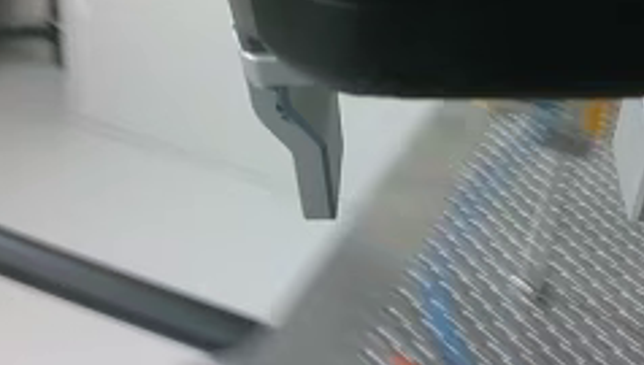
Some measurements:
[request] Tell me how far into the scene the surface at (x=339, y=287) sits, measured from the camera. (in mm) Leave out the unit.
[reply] 505
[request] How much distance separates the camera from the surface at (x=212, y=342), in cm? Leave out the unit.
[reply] 51.0
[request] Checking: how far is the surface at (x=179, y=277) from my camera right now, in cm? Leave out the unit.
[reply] 158.5
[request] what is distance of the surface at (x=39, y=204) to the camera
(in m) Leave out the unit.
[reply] 1.736
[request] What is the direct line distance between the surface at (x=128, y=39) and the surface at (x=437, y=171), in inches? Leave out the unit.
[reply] 52.1
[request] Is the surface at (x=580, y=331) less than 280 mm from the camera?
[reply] no
